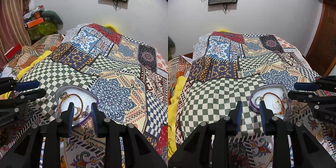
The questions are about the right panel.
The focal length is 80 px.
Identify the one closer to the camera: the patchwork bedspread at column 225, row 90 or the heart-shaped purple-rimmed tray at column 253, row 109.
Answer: Pretty sure it's the heart-shaped purple-rimmed tray.
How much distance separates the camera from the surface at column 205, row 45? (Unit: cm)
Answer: Maybe 33 centimeters.
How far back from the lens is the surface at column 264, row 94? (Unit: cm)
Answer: Somewhere near 19 centimeters.
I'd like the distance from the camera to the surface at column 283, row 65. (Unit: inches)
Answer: The depth is 12 inches.
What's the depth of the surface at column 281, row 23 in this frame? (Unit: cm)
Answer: I'd estimate 104 centimeters.
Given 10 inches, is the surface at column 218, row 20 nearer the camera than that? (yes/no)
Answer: no
